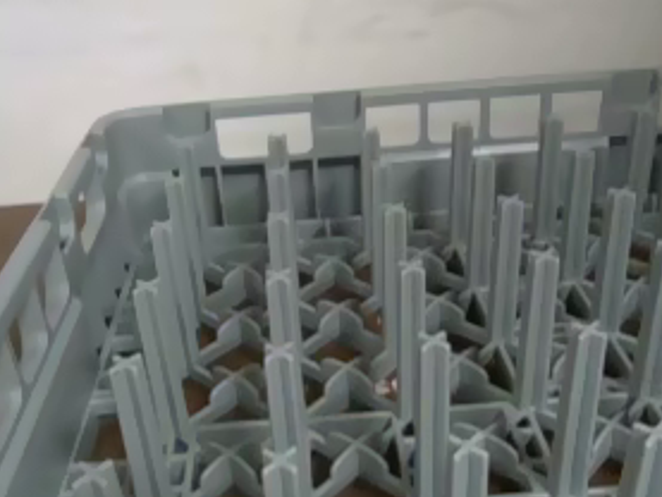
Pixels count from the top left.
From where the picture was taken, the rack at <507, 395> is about 0.36 metres away.
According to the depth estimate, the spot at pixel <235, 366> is 0.40 metres from the camera.
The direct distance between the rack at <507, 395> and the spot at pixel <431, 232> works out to 0.17 metres.
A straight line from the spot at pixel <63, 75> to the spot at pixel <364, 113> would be 0.24 metres long.
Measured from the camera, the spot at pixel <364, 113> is 0.50 metres away.
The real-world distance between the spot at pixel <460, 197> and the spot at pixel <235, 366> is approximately 0.18 metres.
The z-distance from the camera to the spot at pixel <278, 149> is 0.50 metres.
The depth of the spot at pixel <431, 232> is 0.51 metres.
